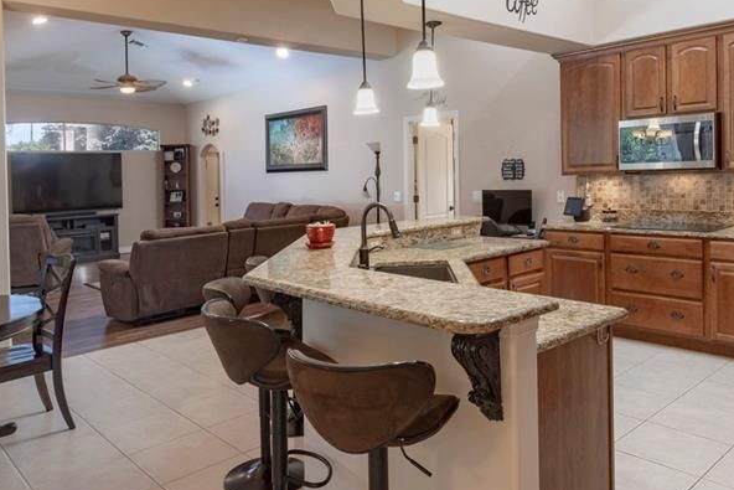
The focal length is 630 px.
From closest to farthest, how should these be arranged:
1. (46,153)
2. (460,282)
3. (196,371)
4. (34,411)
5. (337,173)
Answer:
1. (460,282)
2. (34,411)
3. (196,371)
4. (337,173)
5. (46,153)

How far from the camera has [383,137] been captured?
8247mm

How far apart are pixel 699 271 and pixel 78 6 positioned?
505 centimetres

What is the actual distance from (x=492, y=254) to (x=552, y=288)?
5.14ft

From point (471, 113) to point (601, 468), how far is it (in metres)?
5.40

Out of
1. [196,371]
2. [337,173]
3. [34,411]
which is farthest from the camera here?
[337,173]

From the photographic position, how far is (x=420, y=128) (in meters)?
7.81

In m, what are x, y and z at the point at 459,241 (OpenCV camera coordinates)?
(0.68, -0.02, 4.64)

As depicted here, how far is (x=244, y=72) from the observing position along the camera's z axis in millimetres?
10066

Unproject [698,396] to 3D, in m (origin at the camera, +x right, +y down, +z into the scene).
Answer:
(2.02, 0.92, 3.75)

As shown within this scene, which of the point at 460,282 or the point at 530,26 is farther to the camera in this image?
the point at 530,26

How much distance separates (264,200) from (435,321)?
31.2ft

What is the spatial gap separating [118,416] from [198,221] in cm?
898

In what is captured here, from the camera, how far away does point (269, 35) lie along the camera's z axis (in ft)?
20.0

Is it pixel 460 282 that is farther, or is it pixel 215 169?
pixel 215 169

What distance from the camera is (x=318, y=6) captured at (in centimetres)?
645

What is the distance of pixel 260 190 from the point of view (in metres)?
10.8

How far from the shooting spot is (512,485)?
1596mm

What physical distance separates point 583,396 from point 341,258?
1.33 m

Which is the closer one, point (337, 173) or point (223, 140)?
point (337, 173)

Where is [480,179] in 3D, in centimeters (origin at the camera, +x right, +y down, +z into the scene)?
(125, -71, 694)

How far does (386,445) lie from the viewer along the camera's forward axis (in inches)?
58.9

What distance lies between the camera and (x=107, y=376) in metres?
4.56
